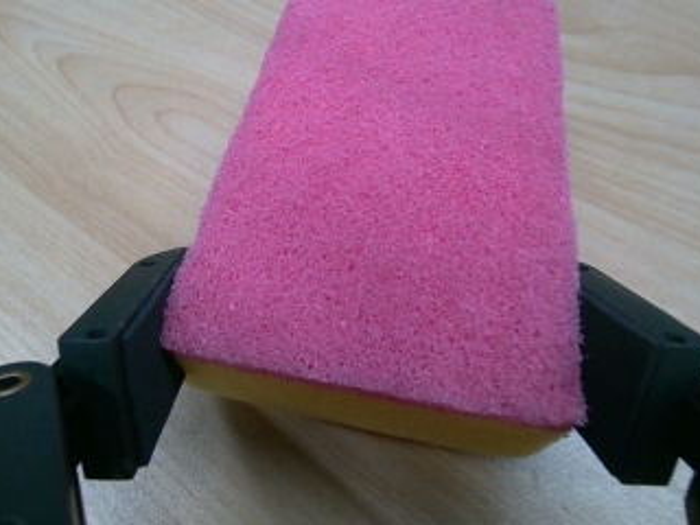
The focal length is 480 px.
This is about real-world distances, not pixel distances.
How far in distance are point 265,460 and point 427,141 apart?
75mm

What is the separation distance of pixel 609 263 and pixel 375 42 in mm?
84

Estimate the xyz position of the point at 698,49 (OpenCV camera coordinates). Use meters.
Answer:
(0.124, -0.076, 0.177)

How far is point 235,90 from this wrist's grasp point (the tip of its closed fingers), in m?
0.09

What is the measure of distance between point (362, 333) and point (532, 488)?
2.31 inches

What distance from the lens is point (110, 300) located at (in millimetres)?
72

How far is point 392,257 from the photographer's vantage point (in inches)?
3.19

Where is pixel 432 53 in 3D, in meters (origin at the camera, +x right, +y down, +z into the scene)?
(0.018, -0.046, 0.107)

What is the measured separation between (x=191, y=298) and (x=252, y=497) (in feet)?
0.16

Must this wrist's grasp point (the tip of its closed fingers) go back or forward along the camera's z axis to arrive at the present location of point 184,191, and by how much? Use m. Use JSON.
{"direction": "forward", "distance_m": 0.025}

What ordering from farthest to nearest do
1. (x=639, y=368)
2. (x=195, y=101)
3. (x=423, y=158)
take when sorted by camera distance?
(x=195, y=101) → (x=423, y=158) → (x=639, y=368)

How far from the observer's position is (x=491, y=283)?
0.262 ft

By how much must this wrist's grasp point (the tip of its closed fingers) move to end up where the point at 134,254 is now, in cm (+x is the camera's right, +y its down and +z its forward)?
(-6.0, -0.9, 1.4)

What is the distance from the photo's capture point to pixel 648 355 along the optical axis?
0.222 feet

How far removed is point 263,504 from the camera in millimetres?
98

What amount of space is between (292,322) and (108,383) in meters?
0.03

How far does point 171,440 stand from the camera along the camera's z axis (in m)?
0.10

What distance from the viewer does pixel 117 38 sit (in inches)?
6.80

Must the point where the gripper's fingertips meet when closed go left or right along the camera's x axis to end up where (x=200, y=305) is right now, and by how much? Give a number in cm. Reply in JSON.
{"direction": "left", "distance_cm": 2.6}

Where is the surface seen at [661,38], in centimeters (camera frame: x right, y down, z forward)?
(11.3, -8.2, 18.0)

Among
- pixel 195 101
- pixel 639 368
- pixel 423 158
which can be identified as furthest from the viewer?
pixel 195 101

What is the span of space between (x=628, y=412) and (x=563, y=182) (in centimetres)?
4.2

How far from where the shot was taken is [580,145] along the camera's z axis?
152mm

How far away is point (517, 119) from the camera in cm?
9.8

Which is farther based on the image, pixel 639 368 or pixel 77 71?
pixel 77 71

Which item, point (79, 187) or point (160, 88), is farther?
point (160, 88)

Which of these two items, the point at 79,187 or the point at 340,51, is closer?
the point at 340,51
